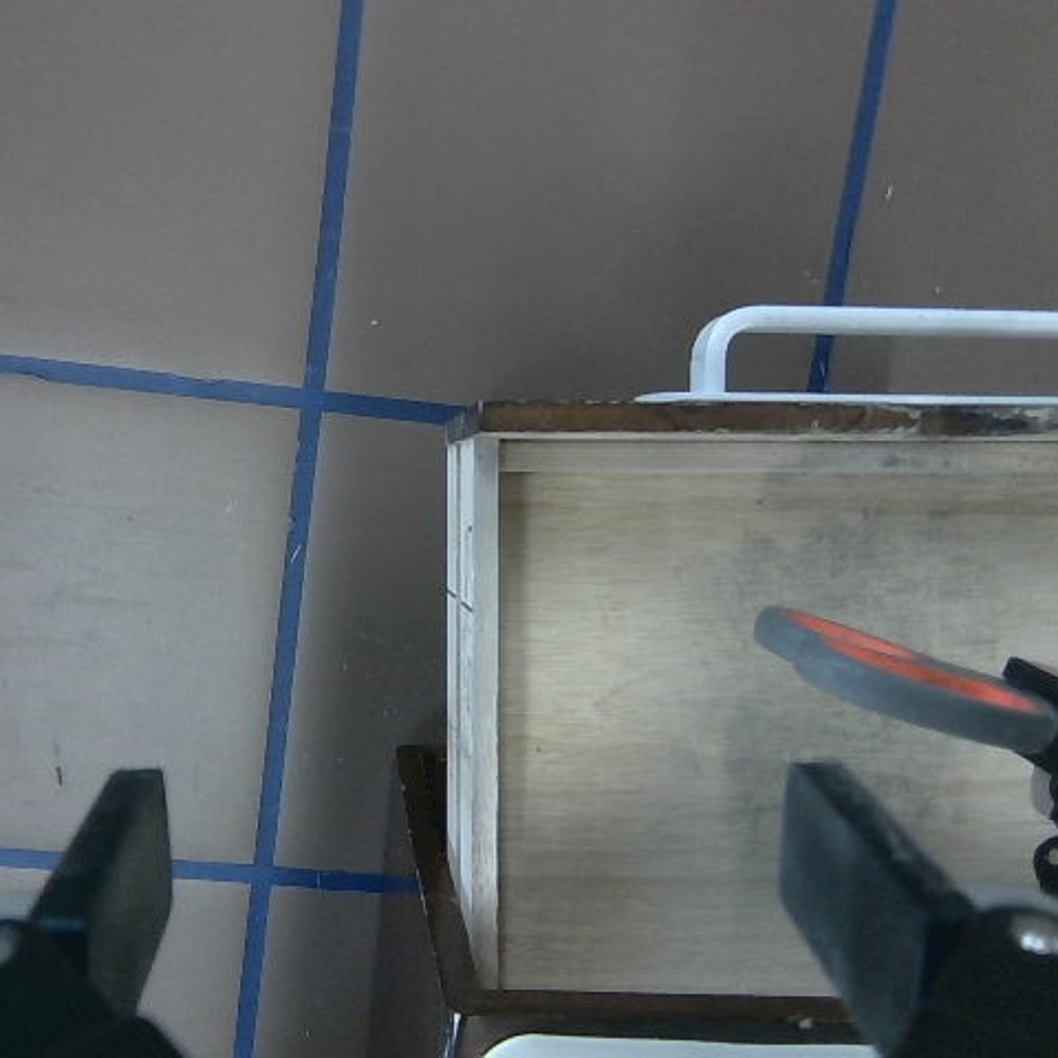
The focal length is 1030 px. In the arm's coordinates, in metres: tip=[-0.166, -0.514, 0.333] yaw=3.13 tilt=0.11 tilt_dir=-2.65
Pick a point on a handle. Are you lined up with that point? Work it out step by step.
Handle: pixel (759, 318)
Going straight down, the gripper lands at: (375, 500)
Offset right in the picture ~ 0.123 m
Offset up in the picture ~ 0.077 m
Picture right, in the arm's axes = (cos(yaw), sin(yaw)) = (cos(3.13), sin(3.13)) = (-1.000, 0.012)
Picture up, in the arm's axes = (-sin(yaw), cos(yaw)) = (-0.012, -1.000)
Move = offset right * picture right + offset up * picture up = 0.123 * (-1.000, 0.012) + 0.077 * (-0.012, -1.000) = (-0.124, -0.076) m
New position = tip + move = (-0.166, -0.514) + (-0.124, -0.076) = (-0.290, -0.590) m
Length of the move = sqrt((-0.124)**2 + (-0.076)**2) = 0.145 m
Lined up (within 0.02 m)? 0.145 >= 0.02, so no
